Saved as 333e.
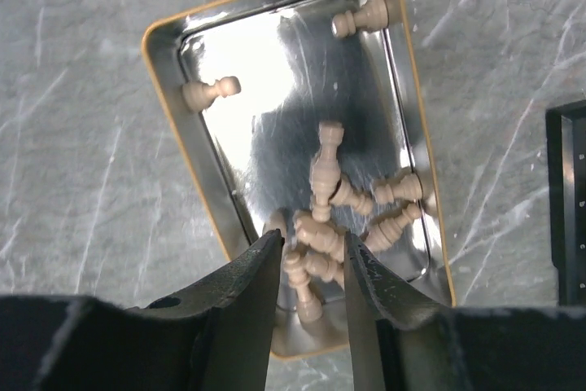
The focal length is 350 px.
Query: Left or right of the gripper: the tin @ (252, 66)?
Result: Left.
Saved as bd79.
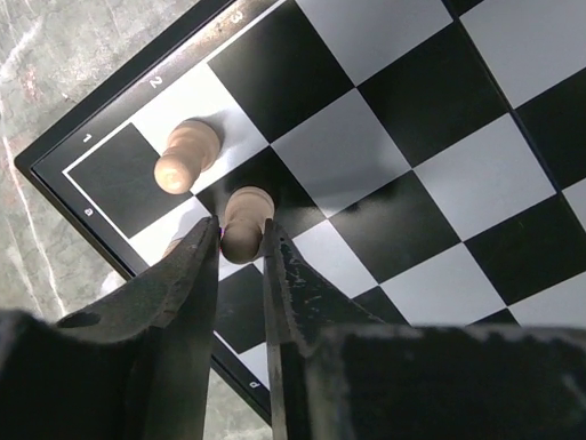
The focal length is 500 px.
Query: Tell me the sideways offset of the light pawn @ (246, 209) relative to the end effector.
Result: Right 0.1 cm.
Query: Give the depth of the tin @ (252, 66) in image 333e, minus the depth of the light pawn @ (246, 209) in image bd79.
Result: 4.9 cm.
